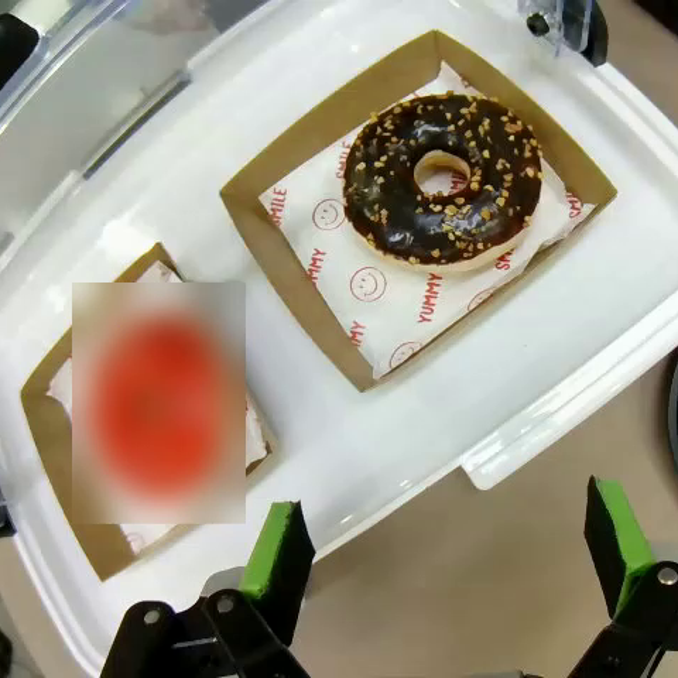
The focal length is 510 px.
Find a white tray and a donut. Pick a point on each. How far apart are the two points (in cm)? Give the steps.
White tray: pixel (649, 271), depth ~ 22.1 cm
Donut: pixel (469, 134), depth ~ 21.6 cm
Offset across the image ~ 10.5 cm
Depth offset = 22.1 - 21.6 = 0.5 cm
Straight-line distance = sqrt(offset across the image**2 + depth offset**2) = sqrt(10.5**2 + 0.5**2) = 10.5 cm
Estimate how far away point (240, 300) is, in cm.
26.6
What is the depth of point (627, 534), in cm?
10.7
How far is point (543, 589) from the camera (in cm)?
21.7
